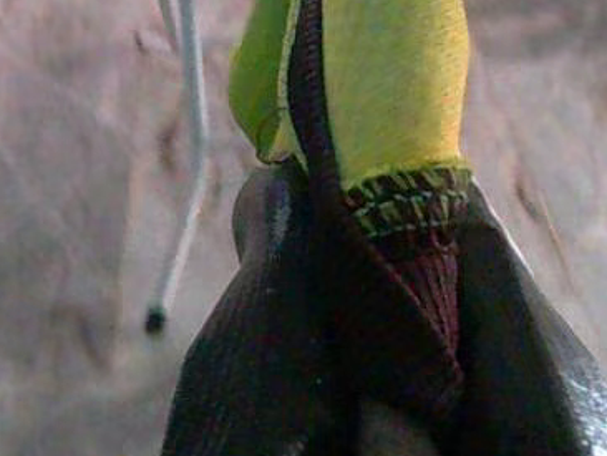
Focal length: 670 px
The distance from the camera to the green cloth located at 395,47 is 3 inches.
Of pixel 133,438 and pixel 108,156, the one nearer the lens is pixel 133,438.
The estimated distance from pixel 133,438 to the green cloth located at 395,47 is 33 inches.
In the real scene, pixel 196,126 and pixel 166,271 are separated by 8 inches, point to point.
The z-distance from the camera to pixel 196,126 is 34 inches.
